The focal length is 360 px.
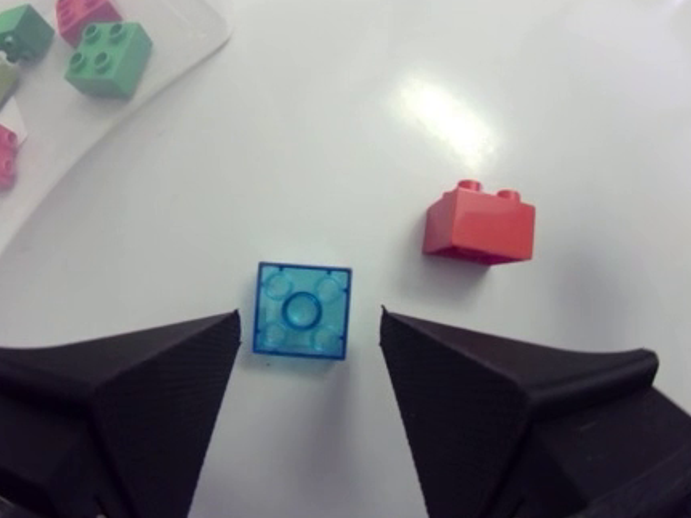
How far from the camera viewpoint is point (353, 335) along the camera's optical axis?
137 mm

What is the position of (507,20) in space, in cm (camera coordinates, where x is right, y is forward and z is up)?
(9.3, 15.4, 12.7)

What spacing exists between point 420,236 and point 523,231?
0.04 metres

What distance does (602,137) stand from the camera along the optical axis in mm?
153

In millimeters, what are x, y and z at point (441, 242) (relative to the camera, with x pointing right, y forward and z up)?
(32, 119, 5)

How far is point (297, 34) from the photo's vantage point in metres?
0.14

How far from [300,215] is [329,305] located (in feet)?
0.13

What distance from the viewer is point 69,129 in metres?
0.13

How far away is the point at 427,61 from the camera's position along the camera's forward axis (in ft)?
0.48

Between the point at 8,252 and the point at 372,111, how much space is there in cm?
19.4

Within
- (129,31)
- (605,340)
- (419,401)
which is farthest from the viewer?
(605,340)

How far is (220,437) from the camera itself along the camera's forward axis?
13.1 centimetres

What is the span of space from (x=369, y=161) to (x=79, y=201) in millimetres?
132

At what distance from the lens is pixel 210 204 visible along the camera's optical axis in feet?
0.45

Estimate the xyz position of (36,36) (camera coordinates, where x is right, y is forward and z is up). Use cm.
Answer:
(-16.9, 11.6, 12.0)

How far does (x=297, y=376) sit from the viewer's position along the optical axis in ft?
0.44

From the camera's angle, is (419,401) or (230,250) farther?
(230,250)

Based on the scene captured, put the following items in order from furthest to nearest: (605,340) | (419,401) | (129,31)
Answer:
(605,340) > (129,31) > (419,401)

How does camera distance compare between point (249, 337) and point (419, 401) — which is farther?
point (249, 337)

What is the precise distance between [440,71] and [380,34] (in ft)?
0.11

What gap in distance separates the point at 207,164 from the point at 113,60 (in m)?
0.07

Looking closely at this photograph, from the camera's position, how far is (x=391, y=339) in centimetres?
10.3

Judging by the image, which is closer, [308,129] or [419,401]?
[419,401]
